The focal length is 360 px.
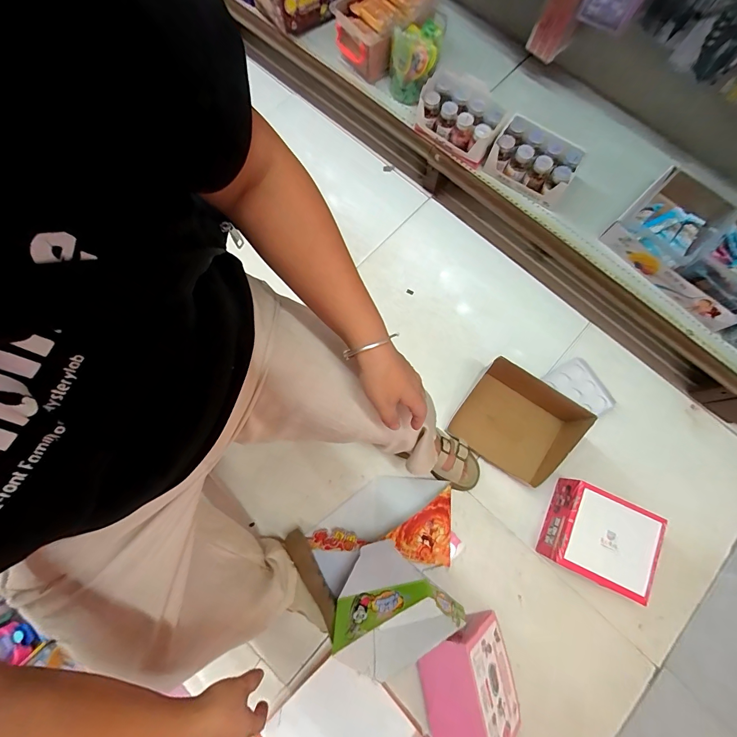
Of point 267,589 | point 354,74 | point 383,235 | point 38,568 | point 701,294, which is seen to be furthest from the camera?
point 383,235

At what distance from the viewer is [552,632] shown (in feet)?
2.691

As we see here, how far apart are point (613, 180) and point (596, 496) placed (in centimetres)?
79.3

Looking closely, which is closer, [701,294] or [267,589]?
[267,589]

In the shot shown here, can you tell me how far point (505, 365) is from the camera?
864 millimetres

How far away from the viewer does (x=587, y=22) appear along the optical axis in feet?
2.574

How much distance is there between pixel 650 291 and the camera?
83.0cm

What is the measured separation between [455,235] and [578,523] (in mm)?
836

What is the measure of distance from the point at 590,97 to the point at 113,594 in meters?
1.387

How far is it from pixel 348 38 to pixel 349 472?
1113 mm

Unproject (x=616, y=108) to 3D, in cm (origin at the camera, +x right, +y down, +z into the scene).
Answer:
(63.7, -66.7, 92.4)

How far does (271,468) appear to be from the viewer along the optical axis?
2.953 feet

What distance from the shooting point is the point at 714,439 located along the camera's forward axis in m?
0.932

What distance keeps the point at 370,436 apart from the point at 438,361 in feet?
1.779

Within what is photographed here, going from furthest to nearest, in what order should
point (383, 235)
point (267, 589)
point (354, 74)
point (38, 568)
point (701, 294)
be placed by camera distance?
1. point (383, 235)
2. point (354, 74)
3. point (701, 294)
4. point (267, 589)
5. point (38, 568)

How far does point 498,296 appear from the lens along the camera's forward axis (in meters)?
1.070

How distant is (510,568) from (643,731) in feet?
1.381

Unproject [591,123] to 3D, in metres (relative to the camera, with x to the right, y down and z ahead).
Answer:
(0.568, -0.625, 0.917)

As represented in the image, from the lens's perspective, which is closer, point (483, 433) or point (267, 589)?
point (267, 589)

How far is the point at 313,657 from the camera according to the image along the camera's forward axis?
80.0 cm

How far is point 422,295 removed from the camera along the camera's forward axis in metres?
1.026

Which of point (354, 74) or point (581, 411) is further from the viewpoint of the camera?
point (354, 74)

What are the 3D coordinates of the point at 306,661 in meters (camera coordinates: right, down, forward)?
(-0.138, 0.654, 0.804)
